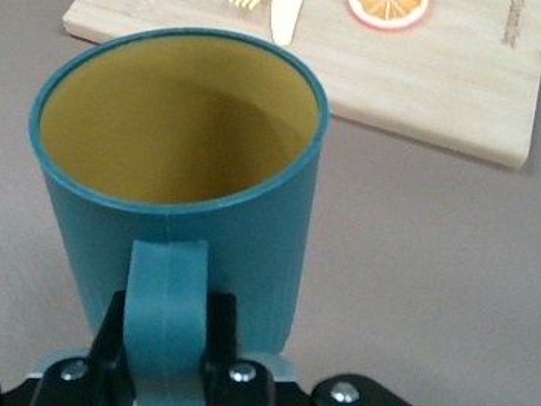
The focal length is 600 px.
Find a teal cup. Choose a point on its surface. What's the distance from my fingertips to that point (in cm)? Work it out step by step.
Where the fingertips would meet: at (172, 351), depth ≈ 16.4 cm
Teal cup: at (176, 138), depth ≈ 20.0 cm
Ahead = object depth - fingertip depth = 20.0 - 16.4 = 3.6 cm
Right of the fingertips ≈ -0.1 cm
Down from the fingertips ≈ -5.8 cm
Distance = √(ahead² + right² + down²) = √(3.6² + (-0.1)² + (-5.8)²) = 6.8 cm
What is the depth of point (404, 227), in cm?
35.7
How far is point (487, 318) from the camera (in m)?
0.33
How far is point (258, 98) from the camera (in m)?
0.18
